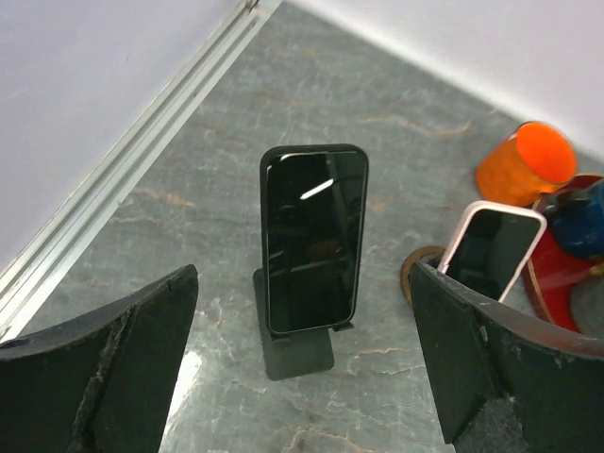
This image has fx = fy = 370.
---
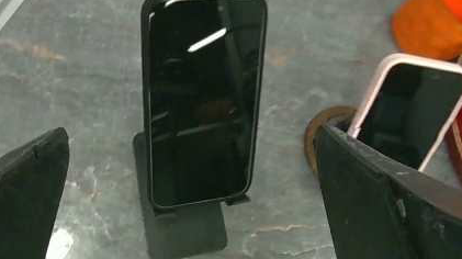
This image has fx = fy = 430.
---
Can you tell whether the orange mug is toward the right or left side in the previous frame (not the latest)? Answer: Right.
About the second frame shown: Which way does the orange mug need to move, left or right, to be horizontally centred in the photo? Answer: Left.
